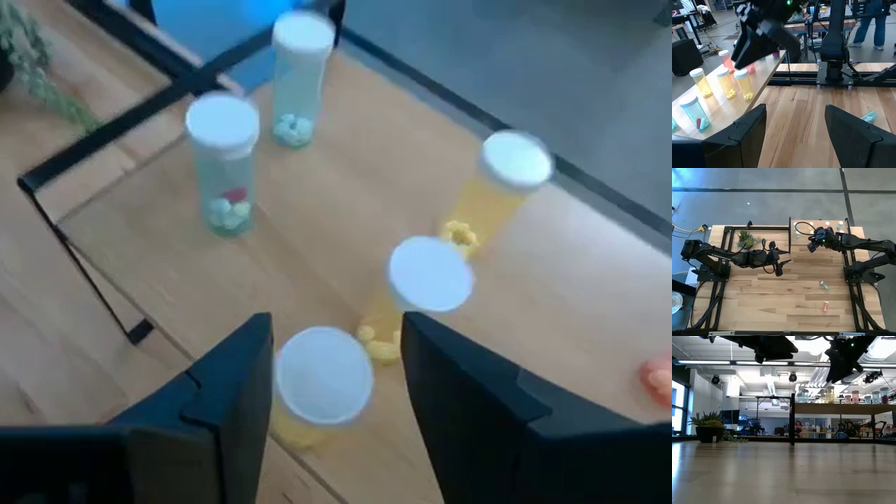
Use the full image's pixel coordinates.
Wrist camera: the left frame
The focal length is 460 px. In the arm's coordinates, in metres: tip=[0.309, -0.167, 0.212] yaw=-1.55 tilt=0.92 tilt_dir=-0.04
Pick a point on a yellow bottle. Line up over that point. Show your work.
Yellow bottle: at (324, 378)
Where the gripper would land: (335, 354)
Error right in the picture ≈ -0.003 m
Error up in the picture ≈ -0.006 m
Picture right, in the arm's axes = (cos(yaw), sin(yaw)) = (cos(-1.55), sin(-1.55)) = (0.021, -1.000)
Picture up, in the arm's axes = (-sin(yaw), cos(yaw)) = (1.000, 0.021)
Move = error right · picture right + error up · picture up = -0.003 · (0.021, -1.000) + (-0.006) · (1.000, 0.021) = (-0.006, 0.003) m
New position = tip + move = (0.309, -0.167) + (-0.006, 0.003) = (0.303, -0.164) m
Distance to move = √((-0.006)² + 0.003²) = 0.007 m
Lined up before the move (within 0.02 m)? 0.007 < 0.02, so yes
